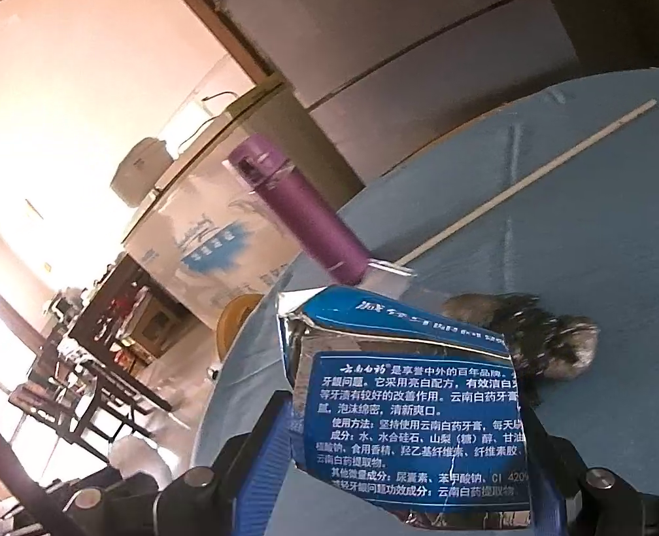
how far away is the crumpled black plastic bag at [545, 338] from the camera in this shot
0.220 m
How far does the camera sit from the purple thermos at [300, 216]?
0.462 m
Who is nearer to the camera, the flattened blue toothpaste box at [414, 413] or the spot at pixel [624, 221]?
the flattened blue toothpaste box at [414, 413]
which is deeper the spot at pixel [174, 262] or the spot at pixel [264, 390]
the spot at pixel [174, 262]
depth of the long white stick at [523, 184]
0.411 m
what depth is the spot at pixel [370, 175] at
0.913 m
